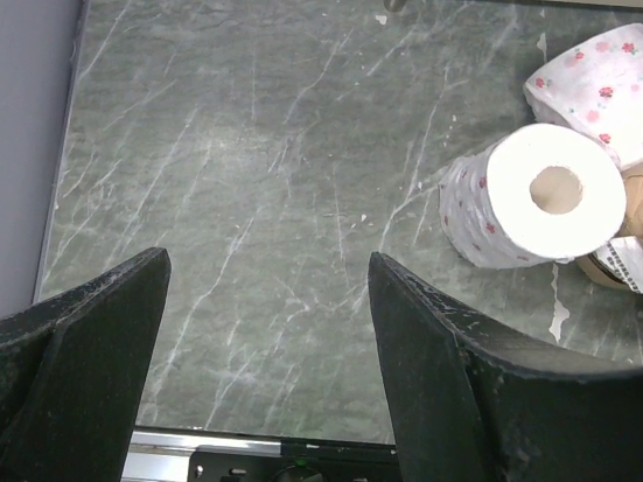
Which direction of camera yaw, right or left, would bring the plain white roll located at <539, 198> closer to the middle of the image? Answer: right
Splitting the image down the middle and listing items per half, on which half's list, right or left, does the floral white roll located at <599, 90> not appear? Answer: left
